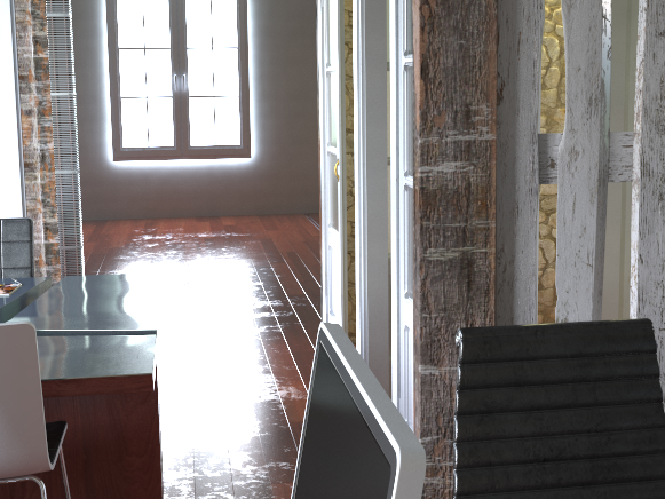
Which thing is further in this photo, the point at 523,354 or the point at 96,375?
the point at 96,375

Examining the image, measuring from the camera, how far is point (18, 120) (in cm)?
521

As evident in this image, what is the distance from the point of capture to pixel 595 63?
91.5 inches

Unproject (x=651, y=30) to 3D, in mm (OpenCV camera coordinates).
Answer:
(741, -509, 2333)

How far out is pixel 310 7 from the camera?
1179 cm

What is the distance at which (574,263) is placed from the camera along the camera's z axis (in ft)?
7.85

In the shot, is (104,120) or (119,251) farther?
(104,120)

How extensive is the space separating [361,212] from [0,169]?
6.42ft

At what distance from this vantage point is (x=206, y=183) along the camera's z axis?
39.1 feet

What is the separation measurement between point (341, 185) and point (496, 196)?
9.49ft

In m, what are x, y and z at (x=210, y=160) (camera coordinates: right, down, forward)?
(-1.43, -1.04, 11.89)

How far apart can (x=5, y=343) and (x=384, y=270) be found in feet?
7.50

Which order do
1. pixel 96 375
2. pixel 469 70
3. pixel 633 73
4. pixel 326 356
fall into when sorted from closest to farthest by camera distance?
pixel 326 356
pixel 469 70
pixel 96 375
pixel 633 73

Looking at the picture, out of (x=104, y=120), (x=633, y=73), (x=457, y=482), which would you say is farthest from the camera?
(x=104, y=120)

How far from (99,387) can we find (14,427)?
14.6 inches

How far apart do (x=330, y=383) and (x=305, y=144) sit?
11.0 meters

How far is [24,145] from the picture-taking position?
5224 mm

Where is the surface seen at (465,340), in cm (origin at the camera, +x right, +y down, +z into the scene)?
(27, 18, 203)

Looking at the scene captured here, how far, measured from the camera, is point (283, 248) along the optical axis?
31.3 ft

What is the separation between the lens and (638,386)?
2085 millimetres

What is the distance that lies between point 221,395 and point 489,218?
2994 millimetres

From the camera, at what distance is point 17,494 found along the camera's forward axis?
359cm

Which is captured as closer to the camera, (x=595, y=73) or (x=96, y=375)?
(x=595, y=73)
